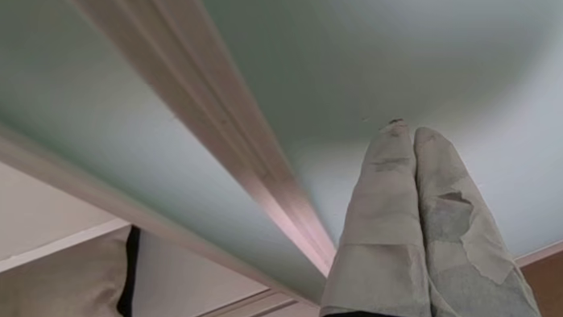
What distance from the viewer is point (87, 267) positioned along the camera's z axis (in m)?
0.727

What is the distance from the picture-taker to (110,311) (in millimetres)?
695

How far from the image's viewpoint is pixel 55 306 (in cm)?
70.5

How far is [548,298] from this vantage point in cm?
80.9

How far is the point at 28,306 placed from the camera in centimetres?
71.4

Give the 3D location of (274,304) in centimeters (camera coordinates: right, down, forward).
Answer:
(-0.8, 22.6, 81.3)

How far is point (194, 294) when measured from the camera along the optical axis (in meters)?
0.835

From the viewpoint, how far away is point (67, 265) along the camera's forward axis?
728mm

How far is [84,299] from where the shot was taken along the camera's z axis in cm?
70.1

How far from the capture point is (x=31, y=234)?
38.0cm
